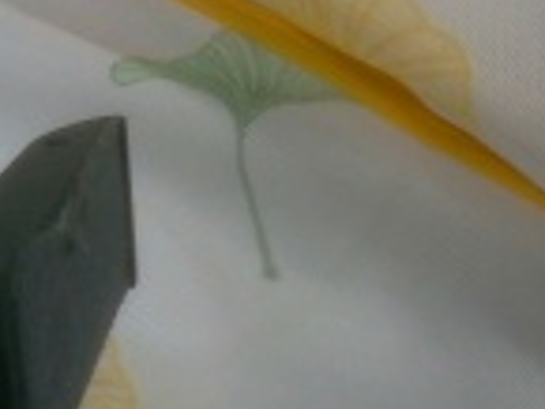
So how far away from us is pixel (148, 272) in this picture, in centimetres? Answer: About 14.7 centimetres.
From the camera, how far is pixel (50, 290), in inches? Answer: About 2.9 inches.
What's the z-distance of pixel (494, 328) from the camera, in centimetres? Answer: About 12.2 centimetres.
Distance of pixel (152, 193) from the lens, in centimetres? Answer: About 15.7 centimetres.
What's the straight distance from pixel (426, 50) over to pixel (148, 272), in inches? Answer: About 2.4 inches.
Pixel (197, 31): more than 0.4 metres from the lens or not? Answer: No.
